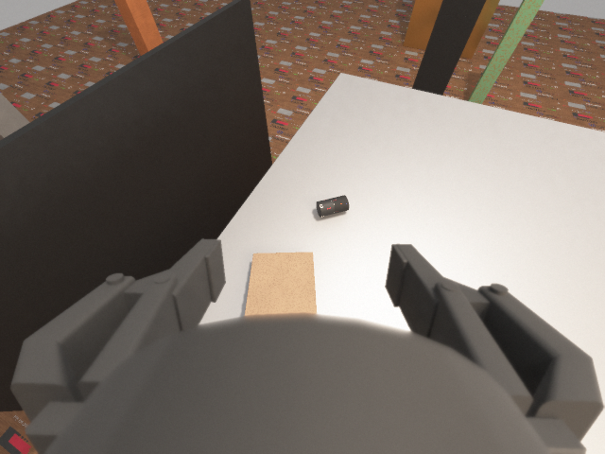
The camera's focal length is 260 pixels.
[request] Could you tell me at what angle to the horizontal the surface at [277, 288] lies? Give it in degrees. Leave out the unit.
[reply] 11
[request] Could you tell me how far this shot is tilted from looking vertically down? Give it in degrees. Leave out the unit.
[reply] 33
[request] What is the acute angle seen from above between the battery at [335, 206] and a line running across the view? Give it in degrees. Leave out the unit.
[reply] 17
